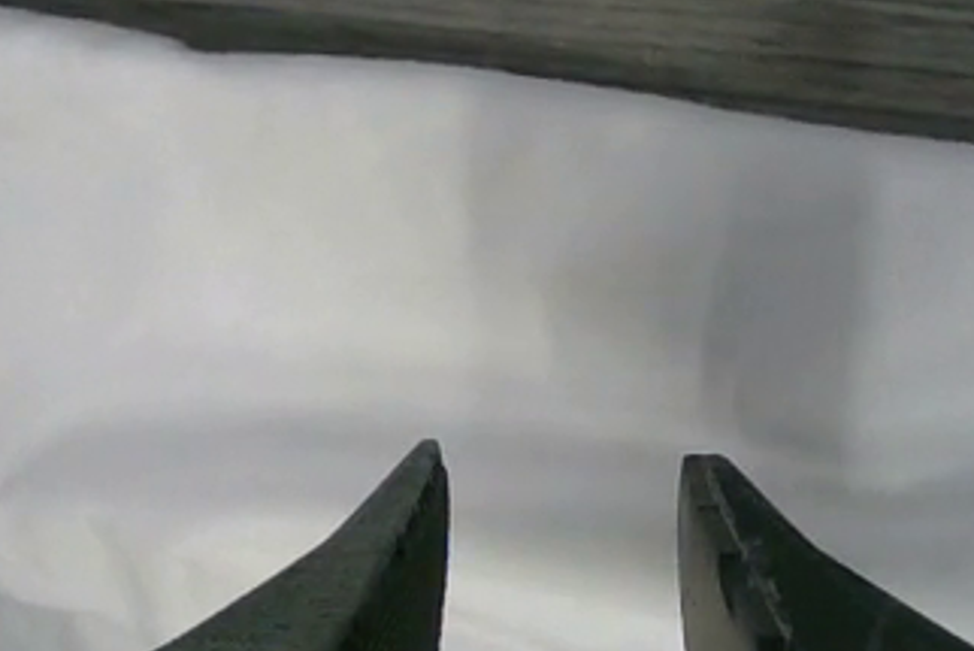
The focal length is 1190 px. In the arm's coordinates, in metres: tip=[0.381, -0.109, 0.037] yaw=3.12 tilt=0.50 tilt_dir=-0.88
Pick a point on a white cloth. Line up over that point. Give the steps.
White cloth: at (183, 289)
Where the gripper would land: (625, 387)
Offset right in the picture ≈ -0.075 m
Offset up in the picture ≈ 0.002 m
Picture right, in the arm's axes = (cos(yaw), sin(yaw)) = (cos(3.12), sin(3.12)) = (-1.000, 0.022)
Picture up, in the arm's axes = (-sin(yaw), cos(yaw)) = (-0.022, -1.000)
Move = offset right × picture right + offset up × picture up = -0.075 × (-1.000, 0.022) + 0.002 × (-0.022, -1.000) = (0.075, -0.004) m
Target = tip + move = (0.381, -0.109) + (0.075, -0.004) = (0.456, -0.113) m
Length of the move = √(0.075² + (-0.004)²) = 0.075 m
Lined up already (within 0.02 m)? 0.075 ≥ 0.02, so no
